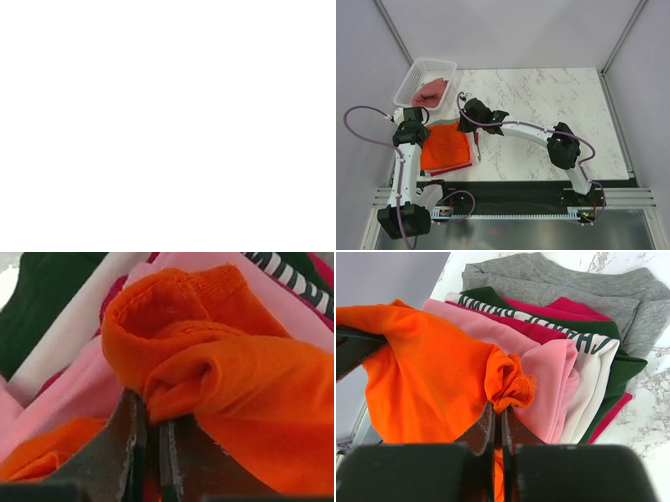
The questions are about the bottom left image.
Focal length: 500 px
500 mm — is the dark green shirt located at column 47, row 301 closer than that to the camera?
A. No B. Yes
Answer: B
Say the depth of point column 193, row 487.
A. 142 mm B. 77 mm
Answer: B
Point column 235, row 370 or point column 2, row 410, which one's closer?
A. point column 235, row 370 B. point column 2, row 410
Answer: A
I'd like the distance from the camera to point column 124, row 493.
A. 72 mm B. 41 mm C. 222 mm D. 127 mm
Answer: A
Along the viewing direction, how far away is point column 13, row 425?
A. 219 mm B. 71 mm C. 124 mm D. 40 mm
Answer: A
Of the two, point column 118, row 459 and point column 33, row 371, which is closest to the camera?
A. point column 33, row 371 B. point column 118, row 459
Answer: B
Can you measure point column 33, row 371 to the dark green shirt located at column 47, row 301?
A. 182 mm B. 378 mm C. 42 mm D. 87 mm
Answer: C
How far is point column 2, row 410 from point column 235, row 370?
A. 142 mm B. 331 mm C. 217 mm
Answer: A
